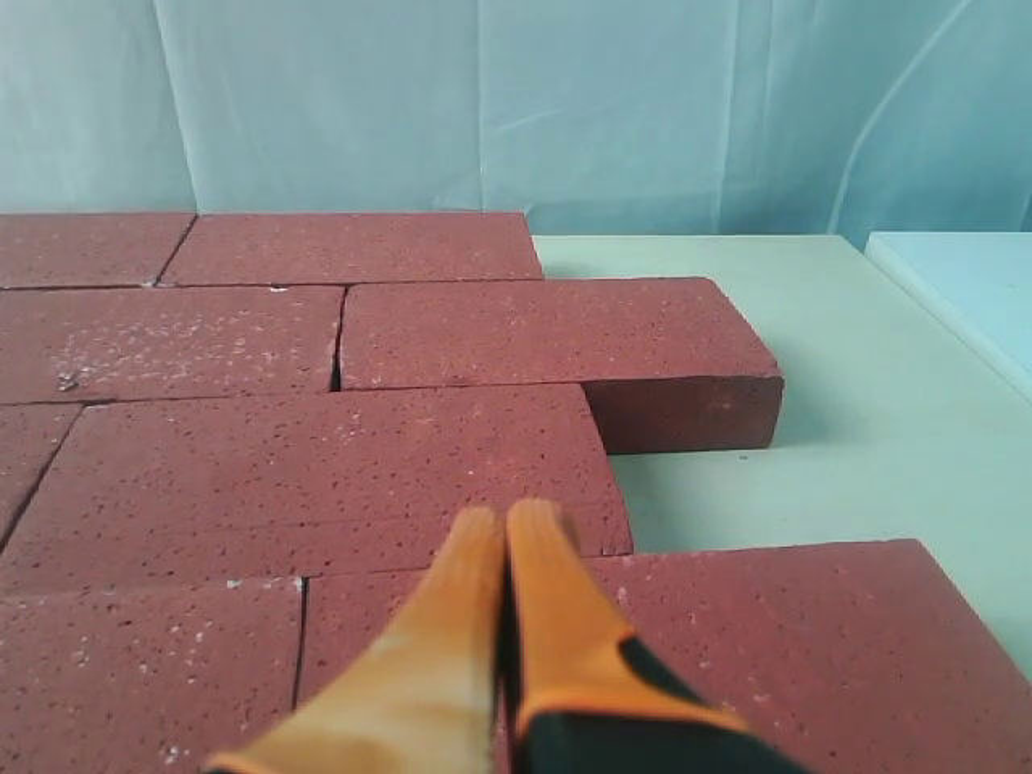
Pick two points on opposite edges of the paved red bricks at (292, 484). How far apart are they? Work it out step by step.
True span ≈ 23.5 cm
Edges: (32, 501), (608, 465)
Span in the image = √((608 − 32)² + (501 − 465)²) = 577 px
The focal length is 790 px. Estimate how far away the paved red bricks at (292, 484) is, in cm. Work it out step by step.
Depth = focal length × true span ÷ span in the image = 790 × 23.5 ÷ 577 = 32.2 cm
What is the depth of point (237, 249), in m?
0.527
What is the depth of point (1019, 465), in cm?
44.3
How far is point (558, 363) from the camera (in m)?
0.421
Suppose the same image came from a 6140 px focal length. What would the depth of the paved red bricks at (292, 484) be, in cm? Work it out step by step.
Depth = focal length × true span ÷ span in the image = 6140 × 23.5 ÷ 577 = 250.1 cm
